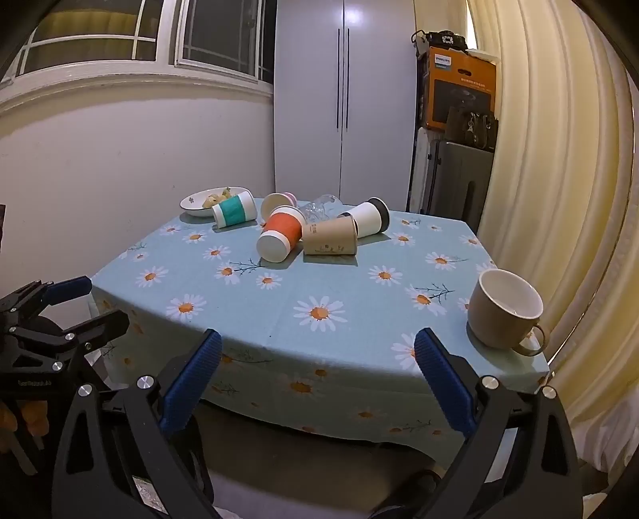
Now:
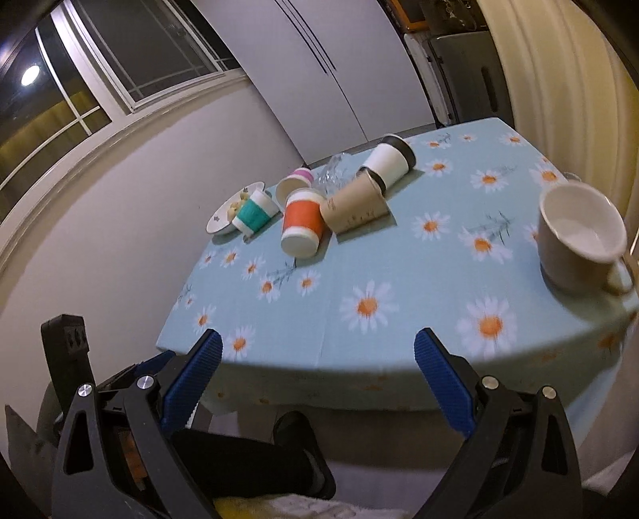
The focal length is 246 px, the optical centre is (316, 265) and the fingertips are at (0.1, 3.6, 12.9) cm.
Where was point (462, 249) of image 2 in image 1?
[406, 298]
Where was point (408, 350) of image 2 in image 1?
[350, 354]
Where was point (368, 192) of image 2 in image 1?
[347, 231]
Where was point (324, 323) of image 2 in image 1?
[277, 315]
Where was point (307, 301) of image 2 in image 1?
[265, 294]
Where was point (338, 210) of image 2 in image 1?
[317, 235]
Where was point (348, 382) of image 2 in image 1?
[283, 371]
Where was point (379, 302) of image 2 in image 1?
[330, 314]
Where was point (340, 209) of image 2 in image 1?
[319, 235]
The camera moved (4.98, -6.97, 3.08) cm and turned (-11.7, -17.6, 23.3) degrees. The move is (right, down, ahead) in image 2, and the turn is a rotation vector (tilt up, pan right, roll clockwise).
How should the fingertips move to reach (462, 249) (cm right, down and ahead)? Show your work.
In image 1: (406, 298)
Lens distortion: noticeable, but triangulation still works here
Without the rotation = (406, 298) rotated by (11.7, 17.6, -23.3) degrees = (502, 187)
Disparity in y = 187 - 249 = -62 px
Pixels from centre = 187 - 265 = -78 px
Depth = (focal length * move down - pixels from centre * move ahead) / disparity = (246 * (-6.97) - (-78) * 3.08) / (-62) = (-1714.62 - (-240.24)) / (-62) = -1474.38 / (-62) = 23.8 cm
Right of the camera ≈ 16.2 cm
Down from the camera ≈ -1.7 cm
Offset = (right, down, depth) - fingertips = (16.2, -1.7, 23.8) - (0.1, 3.6, 12.9) = (16.1, -5.3, 10.9) cm
Between the fingers? no
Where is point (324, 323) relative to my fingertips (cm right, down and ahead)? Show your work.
In image 1: (277, 315)
Lens distortion: small
Without the rotation = (277, 315) rotated by (11.7, 17.6, -23.3) degrees = (364, 261)
Disparity in y = 261 - 323 = -62 px
Pixels from centre = 261 - 265 = -4 px
Depth = (focal length * move down - pixels from centre * move ahead) / disparity = (246 * (-6.97) - (-4) * 3.08) / (-62) = (-1714.62 - (-12.32)) / (-62) = -1702.3 / (-62) = 27.5 cm
Right of the camera ≈ 0.9 cm
Down from the camera ≈ 6.7 cm
Offset = (right, down, depth) - fingertips = (0.9, 6.7, 27.5) - (0.1, 3.6, 12.9) = (0.8, 3.1, 14.6) cm
Between the fingers? no
